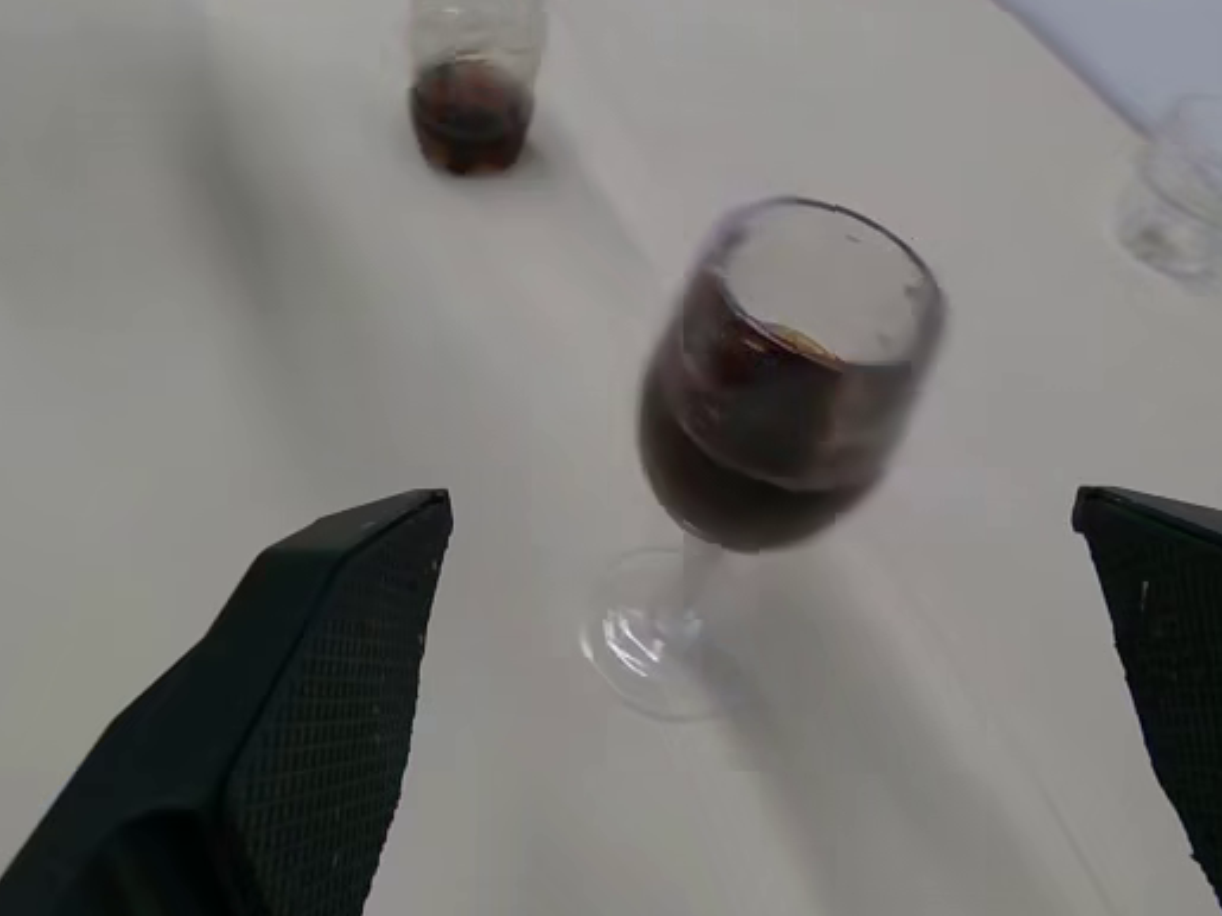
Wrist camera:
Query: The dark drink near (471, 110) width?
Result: 58 millimeters
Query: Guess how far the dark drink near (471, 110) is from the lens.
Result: 450 millimeters
